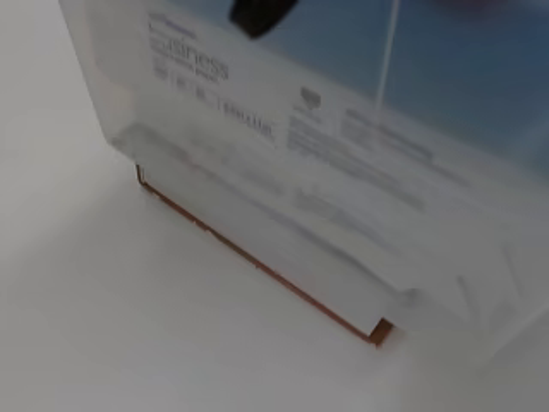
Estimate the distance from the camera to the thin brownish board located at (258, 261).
The camera is 0.292 metres from the thin brownish board located at (258, 261).
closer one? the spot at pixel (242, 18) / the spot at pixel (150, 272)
The spot at pixel (242, 18) sits closer.
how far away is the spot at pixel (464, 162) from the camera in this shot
Maybe 0.153 metres.
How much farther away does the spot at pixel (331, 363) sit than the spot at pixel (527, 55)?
0.149 metres farther.
